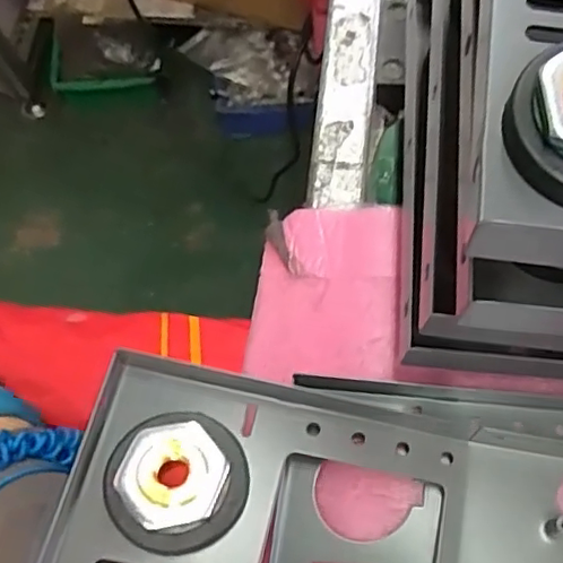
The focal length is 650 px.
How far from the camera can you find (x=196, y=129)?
1.228m

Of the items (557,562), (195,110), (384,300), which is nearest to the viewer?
(557,562)

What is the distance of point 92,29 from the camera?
1.182 meters

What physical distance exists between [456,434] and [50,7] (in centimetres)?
122.3

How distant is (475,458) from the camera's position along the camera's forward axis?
0.190 meters

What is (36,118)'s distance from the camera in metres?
1.289

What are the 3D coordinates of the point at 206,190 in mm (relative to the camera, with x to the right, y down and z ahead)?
(-131, -162, 1239)

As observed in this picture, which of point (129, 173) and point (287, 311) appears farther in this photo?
point (129, 173)

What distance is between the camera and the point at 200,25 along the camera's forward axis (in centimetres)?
119.7

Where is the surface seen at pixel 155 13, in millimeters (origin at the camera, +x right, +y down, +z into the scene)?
(-211, -463, 1222)

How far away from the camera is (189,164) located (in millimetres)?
1246

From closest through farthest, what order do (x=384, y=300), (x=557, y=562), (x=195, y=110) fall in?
(x=557, y=562) < (x=384, y=300) < (x=195, y=110)

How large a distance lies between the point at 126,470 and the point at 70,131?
3.964 feet

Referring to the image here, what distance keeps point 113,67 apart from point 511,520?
3.739ft

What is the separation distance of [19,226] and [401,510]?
1090 millimetres

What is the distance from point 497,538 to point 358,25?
218 millimetres

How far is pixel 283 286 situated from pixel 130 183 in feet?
3.599

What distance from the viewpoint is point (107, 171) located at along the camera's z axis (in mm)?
1287

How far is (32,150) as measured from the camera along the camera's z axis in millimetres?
1303

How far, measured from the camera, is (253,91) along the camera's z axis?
3.819 feet

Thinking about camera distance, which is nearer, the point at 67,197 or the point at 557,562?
the point at 557,562

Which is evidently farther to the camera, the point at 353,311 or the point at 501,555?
the point at 353,311

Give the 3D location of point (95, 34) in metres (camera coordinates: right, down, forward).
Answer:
(-0.301, -0.407, 1.181)
